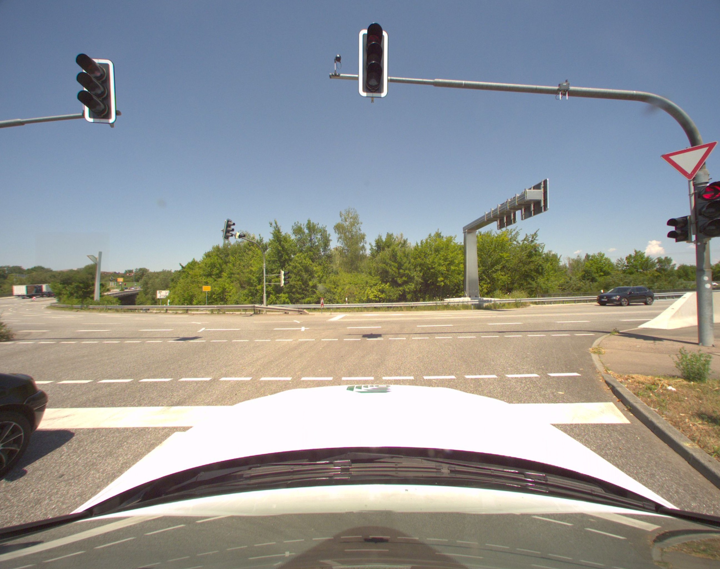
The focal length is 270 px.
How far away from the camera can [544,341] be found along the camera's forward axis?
713cm

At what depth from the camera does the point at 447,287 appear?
3007 centimetres

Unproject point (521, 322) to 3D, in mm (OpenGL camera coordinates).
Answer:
(6631, -1666, -11405)

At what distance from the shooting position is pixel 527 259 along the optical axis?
1224 inches

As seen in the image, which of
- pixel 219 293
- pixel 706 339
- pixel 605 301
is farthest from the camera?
pixel 219 293

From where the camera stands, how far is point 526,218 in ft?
63.0

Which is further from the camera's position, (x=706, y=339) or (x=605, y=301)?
(x=605, y=301)

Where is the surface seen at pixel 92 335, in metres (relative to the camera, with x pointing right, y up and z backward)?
(-10.57, -2.00, -10.43)

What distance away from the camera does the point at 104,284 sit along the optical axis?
149ft

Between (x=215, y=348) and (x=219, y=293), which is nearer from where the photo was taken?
(x=215, y=348)

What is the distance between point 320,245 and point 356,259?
20.7ft

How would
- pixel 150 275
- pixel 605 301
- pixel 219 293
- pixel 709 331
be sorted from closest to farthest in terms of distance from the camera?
pixel 709 331 → pixel 605 301 → pixel 219 293 → pixel 150 275

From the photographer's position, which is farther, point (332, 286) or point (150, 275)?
point (150, 275)

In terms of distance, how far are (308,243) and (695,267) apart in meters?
35.8

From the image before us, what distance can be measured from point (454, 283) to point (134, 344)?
30.5 metres

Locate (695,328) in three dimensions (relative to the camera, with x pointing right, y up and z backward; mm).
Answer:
(9816, -1347, -8012)

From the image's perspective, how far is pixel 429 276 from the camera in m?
27.3

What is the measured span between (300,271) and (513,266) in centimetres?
2507

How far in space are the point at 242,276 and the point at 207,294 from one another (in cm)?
875

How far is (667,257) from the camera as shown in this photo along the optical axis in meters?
68.5

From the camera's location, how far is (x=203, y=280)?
39.7m

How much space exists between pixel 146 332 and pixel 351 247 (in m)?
28.0

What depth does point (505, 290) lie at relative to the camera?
104ft
